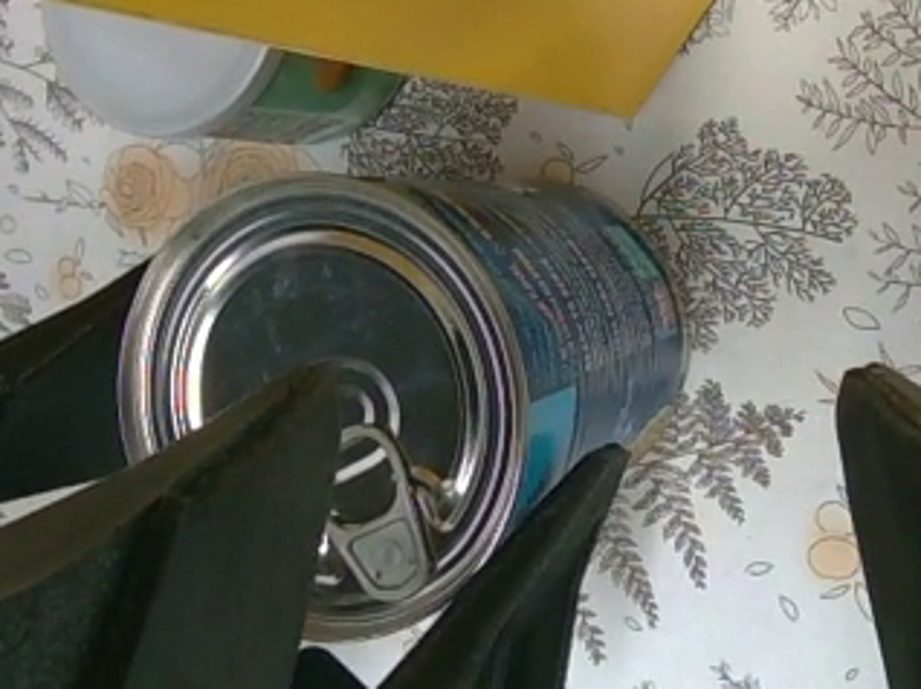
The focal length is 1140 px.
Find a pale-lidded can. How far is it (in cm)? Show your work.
Pixel: (499, 340)
Edges: (251, 188), (529, 511)
Size in pixels = √((529 - 251)² + (511 - 188)²) = 426 px
Actual size ≈ 7.7 cm
Depth = focal length × actual size / size in pixels = 1140 × 7.7 / 426 = 20.6 cm
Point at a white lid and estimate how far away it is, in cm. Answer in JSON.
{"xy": [152, 79], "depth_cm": 26.5}
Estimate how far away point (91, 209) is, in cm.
35.7
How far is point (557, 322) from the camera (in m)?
0.214
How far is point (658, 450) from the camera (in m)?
0.299
